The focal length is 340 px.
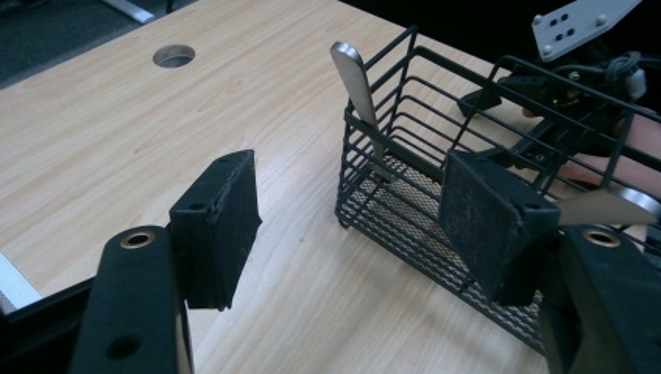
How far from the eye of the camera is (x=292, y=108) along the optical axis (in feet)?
1.193

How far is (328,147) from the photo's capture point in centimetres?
33.4

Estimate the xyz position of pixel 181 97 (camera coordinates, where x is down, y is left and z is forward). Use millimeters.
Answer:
(-98, 162, 366)

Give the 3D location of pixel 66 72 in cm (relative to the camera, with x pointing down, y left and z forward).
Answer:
(-13.1, 30.1, 38.2)

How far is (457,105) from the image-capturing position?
375mm

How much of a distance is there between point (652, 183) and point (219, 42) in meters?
0.464

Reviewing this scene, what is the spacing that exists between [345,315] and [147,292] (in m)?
0.201

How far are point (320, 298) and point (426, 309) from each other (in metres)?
0.078

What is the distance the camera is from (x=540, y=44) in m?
0.252

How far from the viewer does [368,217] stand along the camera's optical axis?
282mm

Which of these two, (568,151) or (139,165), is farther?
(139,165)

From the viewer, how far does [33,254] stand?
25.6 cm

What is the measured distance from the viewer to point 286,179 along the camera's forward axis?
308mm

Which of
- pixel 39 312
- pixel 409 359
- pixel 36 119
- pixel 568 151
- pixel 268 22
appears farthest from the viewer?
pixel 268 22

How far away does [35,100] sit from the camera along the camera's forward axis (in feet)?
1.157

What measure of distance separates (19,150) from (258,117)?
0.222 metres

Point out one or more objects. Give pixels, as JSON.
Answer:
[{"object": "silver utensil handle", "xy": [356, 77]}]

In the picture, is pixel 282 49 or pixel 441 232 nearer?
pixel 441 232
